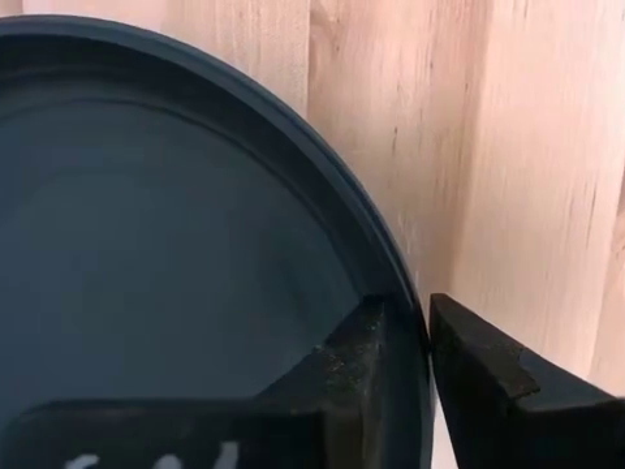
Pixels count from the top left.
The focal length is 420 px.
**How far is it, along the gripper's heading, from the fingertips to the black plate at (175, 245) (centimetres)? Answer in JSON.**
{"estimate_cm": 2.2}

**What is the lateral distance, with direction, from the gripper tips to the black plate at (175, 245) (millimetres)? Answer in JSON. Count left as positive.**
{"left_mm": 69}

